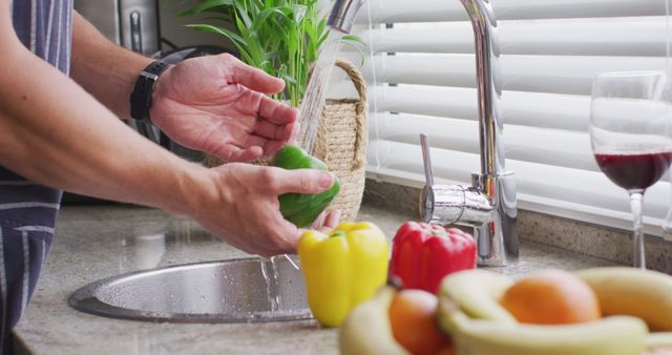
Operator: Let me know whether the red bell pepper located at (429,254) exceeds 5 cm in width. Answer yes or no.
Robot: Yes
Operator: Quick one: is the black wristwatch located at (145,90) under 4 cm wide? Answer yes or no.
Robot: Yes
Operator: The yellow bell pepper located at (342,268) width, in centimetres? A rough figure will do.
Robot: 9
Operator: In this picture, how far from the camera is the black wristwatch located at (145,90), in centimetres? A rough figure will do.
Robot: 179
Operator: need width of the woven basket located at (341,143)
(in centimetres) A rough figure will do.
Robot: 20
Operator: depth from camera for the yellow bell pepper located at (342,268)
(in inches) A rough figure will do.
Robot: 58
